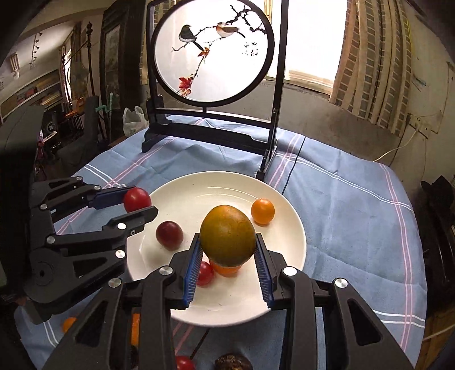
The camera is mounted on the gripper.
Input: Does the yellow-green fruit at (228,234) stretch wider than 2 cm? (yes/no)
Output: Yes
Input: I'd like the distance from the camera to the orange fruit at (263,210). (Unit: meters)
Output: 0.25 m.
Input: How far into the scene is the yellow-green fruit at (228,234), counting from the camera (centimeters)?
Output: It's roughly 10 cm from the lens.
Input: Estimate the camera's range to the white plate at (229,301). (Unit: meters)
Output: That's 0.18 m.
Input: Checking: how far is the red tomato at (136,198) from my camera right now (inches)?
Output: The depth is 6 in.
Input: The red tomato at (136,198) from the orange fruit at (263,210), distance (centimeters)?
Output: The distance is about 17 cm.
